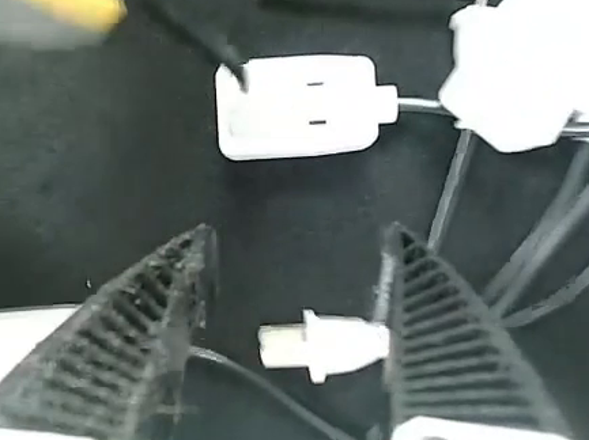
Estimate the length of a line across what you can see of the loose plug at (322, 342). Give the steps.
Real span ≈ 2.3 cm
Opposite edges: (316, 383), (327, 315)
Apparent span = √((327 − 316)² + (383 − 315)²) = 69 px
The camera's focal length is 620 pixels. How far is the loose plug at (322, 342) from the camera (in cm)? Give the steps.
Depth = focal length × real span ÷ apparent span = 620 × 2.3 ÷ 69 = 20.7 cm
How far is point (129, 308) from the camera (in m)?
0.106
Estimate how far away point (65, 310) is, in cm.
20.2
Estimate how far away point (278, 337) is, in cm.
20.2
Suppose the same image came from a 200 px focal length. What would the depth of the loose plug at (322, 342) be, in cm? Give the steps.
Depth = focal length × real span ÷ apparent span = 200 × 2.3 ÷ 69 = 6.7 cm
